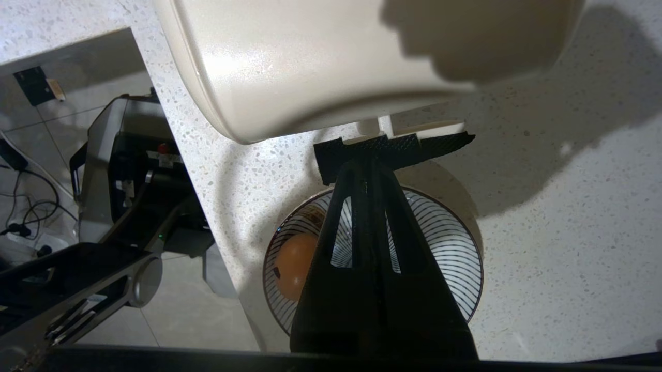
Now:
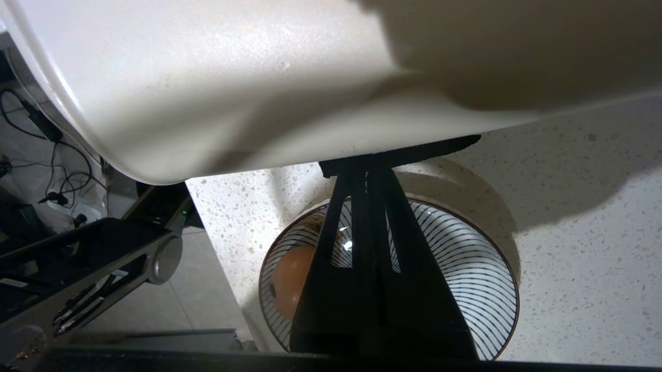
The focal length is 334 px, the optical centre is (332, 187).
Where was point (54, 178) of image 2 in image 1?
[16, 209]
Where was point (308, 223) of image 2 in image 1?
[305, 214]
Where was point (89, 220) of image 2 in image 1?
[55, 250]
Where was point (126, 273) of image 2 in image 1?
[105, 297]
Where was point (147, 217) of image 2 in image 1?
[125, 240]
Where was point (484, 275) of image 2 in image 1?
[454, 251]
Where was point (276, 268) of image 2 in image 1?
[279, 254]
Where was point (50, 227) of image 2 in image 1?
[9, 261]
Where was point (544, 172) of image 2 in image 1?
[494, 162]
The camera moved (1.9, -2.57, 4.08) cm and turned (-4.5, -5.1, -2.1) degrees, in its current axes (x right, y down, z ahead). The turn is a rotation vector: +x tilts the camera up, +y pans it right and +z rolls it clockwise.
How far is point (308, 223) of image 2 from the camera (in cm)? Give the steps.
Match in image 1: (305, 214)
Lens distortion: small
With the camera's turn undone = (305, 214) rotated by (4.5, 5.1, 2.1) degrees = (334, 187)
Shift in y = 187 - 223 = -36 px
Pixels from centre = 187 - 187 = 0 px
Depth = (focal length × move down - pixels from centre × move ahead) / shift = (334 × (-2.57) - 0 × 4.08) / (-36) = (-858.38 - 0) / (-36) = -858.38 / (-36) = 23.8 cm
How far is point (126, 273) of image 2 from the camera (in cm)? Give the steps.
Match in image 1: (105, 297)
Lens distortion: small
With the camera's turn undone = (105, 297) rotated by (4.5, 5.1, 2.1) degrees = (147, 256)
Shift in x = 147 - 126 = 21 px
Pixels from centre = 147 - 332 = -185 px
Depth = (focal length × move right - pixels from centre × move ahead) / shift = (334 × 1.9 - (-185) × 4.08) / 21 = (634.6 - (-754.8)) / 21 = 1389.4 / 21 = 66.2 cm
